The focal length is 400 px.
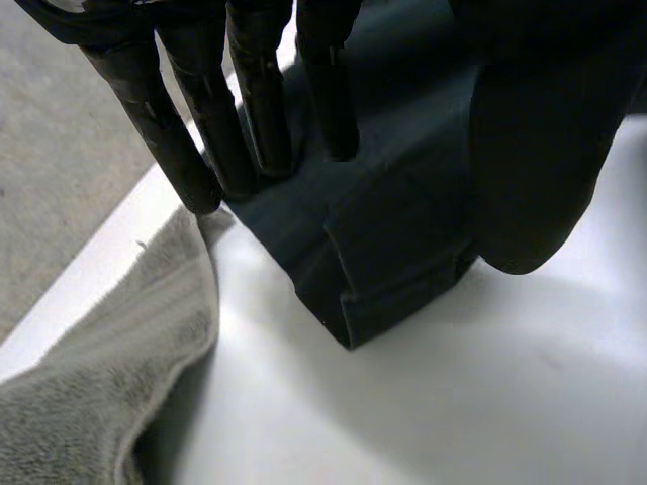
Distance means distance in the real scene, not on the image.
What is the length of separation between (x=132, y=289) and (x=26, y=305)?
0.303 m

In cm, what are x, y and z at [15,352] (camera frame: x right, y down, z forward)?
(-31.5, 10.9, 40.1)

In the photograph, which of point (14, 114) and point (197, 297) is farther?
point (14, 114)

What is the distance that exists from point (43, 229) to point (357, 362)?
18.06 inches

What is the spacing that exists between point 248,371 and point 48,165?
0.423 meters

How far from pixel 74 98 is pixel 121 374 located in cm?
41.6

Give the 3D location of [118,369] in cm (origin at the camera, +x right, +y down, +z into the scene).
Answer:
(-9.2, 5.5, 17.6)

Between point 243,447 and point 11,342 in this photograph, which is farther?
point 11,342

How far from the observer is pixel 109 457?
151 mm

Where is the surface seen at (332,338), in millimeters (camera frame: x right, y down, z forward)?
(3, 40, 170)

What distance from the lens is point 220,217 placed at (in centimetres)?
26.5

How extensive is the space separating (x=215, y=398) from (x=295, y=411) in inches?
1.68

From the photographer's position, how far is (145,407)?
0.524 ft

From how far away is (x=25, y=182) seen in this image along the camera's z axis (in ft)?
1.446

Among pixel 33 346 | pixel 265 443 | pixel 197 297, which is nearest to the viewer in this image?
pixel 265 443

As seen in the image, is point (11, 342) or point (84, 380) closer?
point (84, 380)

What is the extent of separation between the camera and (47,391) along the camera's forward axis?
0.173m

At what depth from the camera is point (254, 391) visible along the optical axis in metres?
0.166

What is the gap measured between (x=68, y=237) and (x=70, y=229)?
0.010 metres

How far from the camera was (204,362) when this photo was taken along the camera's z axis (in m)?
0.192

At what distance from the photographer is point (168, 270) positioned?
0.807 ft

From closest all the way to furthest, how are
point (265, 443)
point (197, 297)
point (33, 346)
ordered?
point (265, 443) < point (197, 297) < point (33, 346)

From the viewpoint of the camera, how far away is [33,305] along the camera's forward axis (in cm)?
46.3
